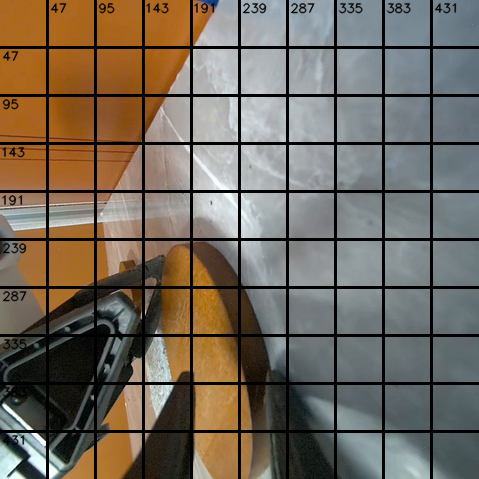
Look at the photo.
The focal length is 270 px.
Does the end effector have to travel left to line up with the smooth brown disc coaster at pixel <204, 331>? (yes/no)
Yes.
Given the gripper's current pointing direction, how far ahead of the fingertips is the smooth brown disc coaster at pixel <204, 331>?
2.8 centimetres.
